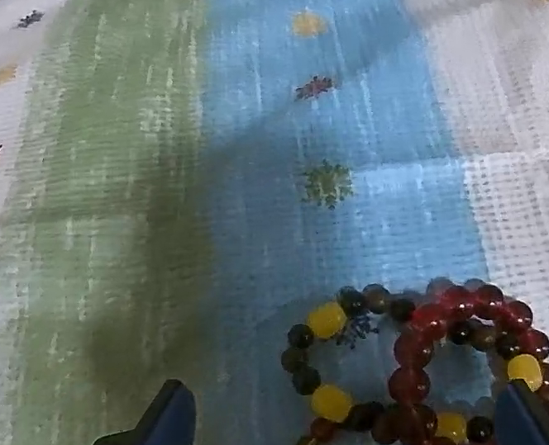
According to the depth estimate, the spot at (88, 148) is 24.4 cm from the camera.
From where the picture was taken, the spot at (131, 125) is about 24.8 cm away.
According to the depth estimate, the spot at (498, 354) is 16.7 cm from the camera.
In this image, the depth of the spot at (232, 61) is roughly 26.1 cm.
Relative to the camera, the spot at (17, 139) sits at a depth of 25.5 cm.
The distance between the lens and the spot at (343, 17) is 26.9 cm.
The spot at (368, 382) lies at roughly 17.6 cm from the camera.
